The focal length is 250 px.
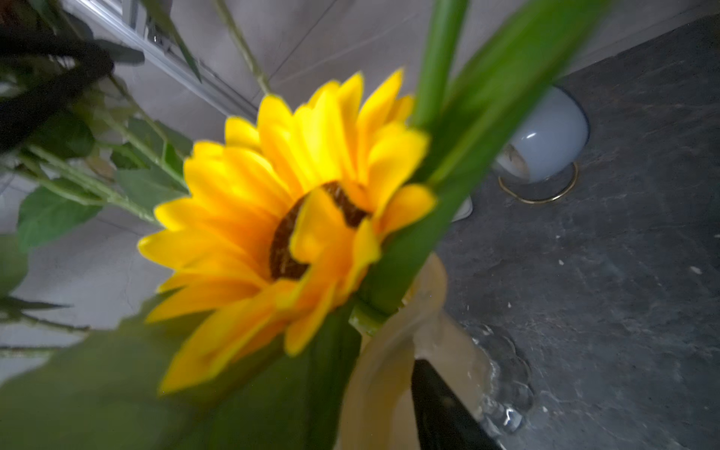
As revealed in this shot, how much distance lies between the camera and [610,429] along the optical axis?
0.577ft

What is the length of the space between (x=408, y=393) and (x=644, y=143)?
30.5 centimetres

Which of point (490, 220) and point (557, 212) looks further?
point (490, 220)

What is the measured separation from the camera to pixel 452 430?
0.063 meters

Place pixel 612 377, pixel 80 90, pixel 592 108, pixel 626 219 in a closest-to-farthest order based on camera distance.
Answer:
pixel 80 90 → pixel 612 377 → pixel 626 219 → pixel 592 108

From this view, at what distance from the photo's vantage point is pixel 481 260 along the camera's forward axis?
11.11 inches

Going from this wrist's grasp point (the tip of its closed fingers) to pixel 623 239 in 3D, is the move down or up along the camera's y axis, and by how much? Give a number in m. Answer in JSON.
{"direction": "up", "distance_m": 0.040}

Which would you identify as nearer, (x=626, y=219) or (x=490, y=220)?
(x=626, y=219)

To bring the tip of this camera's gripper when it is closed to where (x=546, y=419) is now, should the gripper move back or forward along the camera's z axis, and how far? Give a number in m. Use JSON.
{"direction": "forward", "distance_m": 0.104}

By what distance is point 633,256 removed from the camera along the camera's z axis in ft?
0.658

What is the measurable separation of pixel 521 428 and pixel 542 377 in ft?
0.139

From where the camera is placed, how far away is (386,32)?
33.7cm

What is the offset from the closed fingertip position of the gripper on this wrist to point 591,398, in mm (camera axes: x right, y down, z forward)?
(182, 70, 92)

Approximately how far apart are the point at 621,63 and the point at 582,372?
289 millimetres

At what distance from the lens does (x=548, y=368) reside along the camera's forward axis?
0.210 meters

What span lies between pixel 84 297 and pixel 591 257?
0.603 meters

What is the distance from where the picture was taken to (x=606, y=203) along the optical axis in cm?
22.5

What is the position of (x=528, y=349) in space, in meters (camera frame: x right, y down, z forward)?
(0.162, 0.103, 0.223)

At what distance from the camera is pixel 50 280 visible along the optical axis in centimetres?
33.6

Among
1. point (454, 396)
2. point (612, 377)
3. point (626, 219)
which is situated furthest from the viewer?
point (626, 219)

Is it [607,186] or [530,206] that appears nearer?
[607,186]

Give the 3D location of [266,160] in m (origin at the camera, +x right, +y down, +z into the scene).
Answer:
(-0.022, -0.017, 0.069)

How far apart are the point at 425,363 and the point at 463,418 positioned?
23mm

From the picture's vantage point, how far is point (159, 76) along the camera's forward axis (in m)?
0.441

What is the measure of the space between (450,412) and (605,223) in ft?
0.841

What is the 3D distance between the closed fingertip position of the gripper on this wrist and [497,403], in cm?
20.9

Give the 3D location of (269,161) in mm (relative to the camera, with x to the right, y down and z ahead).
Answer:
(-21, -17, 69)
